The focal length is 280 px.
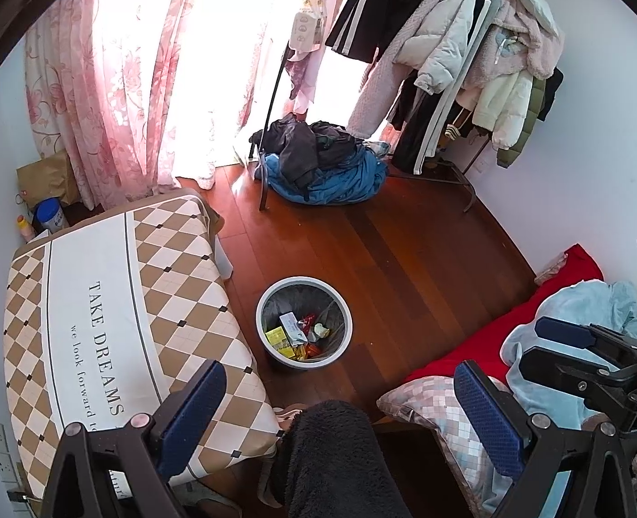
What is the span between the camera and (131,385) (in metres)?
0.35

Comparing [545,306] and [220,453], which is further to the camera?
[545,306]

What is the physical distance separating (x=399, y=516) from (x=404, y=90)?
1.66m

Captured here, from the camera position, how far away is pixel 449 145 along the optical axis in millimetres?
1786

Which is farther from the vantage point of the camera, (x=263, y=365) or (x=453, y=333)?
(x=453, y=333)

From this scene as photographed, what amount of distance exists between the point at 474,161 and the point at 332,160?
1.18 m

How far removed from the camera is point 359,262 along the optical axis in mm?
1194

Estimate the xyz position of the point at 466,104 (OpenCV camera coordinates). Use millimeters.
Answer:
(703, -780, 1075)

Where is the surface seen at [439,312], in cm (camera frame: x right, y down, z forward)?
(54.0, 23.5, 114.6)

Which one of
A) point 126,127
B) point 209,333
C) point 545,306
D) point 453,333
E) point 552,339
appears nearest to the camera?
point 552,339

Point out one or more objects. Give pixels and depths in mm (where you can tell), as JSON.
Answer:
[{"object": "checked cloth", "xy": [110, 313], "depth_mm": 403}, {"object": "pillow", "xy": [441, 408], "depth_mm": 459}, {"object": "white carton", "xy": [291, 324], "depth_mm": 819}, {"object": "round white waste bin", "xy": [305, 282], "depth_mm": 750}, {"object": "red sheet", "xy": [495, 336]}]

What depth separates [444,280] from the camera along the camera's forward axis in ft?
4.16

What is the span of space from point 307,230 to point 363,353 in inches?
22.73

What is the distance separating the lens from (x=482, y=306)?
1.24 meters

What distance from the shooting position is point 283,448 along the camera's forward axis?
0.38 metres

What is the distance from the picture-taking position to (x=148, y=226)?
0.53m

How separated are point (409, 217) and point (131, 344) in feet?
4.65

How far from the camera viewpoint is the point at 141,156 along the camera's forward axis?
91.2 centimetres
